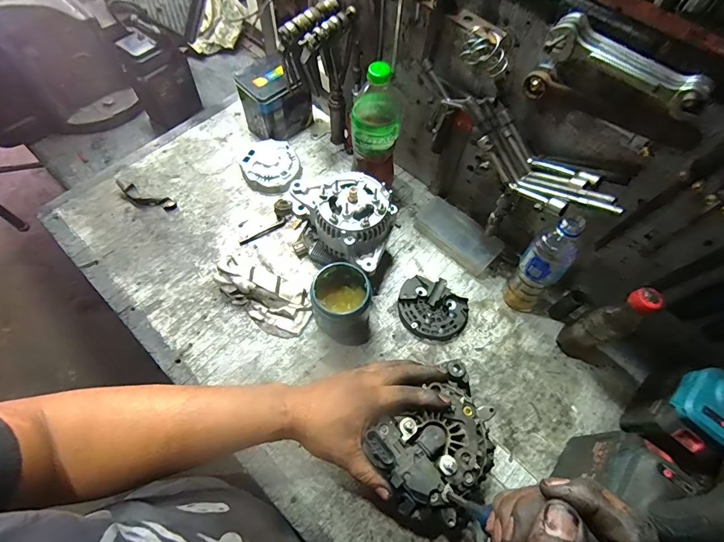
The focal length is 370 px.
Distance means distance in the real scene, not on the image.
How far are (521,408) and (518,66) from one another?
1.603 feet

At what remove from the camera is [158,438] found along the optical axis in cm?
36.3

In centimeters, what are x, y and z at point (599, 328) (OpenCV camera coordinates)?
(35.2, 8.6, 55.2)

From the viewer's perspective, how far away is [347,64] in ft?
2.174

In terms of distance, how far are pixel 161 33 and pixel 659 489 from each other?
3.339ft

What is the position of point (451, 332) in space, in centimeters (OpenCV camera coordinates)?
(15.0, 10.3, 62.0)

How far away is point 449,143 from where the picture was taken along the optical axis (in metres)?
0.627

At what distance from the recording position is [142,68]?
735 mm

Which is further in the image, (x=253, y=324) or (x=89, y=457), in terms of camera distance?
(x=253, y=324)

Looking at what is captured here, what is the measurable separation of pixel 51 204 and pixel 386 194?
642 mm

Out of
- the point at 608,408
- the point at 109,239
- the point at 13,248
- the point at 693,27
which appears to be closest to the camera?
the point at 693,27

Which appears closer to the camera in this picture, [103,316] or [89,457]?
[89,457]

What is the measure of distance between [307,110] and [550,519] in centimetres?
79.1

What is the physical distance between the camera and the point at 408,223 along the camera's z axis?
0.731m

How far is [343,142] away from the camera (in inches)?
31.68

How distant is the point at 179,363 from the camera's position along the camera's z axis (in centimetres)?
59.0

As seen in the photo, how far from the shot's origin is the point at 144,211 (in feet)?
2.332

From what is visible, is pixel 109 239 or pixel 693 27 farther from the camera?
pixel 109 239

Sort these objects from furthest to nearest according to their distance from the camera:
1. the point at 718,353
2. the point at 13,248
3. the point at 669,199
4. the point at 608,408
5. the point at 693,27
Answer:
1. the point at 13,248
2. the point at 608,408
3. the point at 718,353
4. the point at 669,199
5. the point at 693,27

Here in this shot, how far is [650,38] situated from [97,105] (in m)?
0.969

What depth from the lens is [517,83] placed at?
486 mm

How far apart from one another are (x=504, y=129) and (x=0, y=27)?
2.795 ft

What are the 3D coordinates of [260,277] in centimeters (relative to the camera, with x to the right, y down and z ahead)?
(-16.9, 1.2, 61.8)
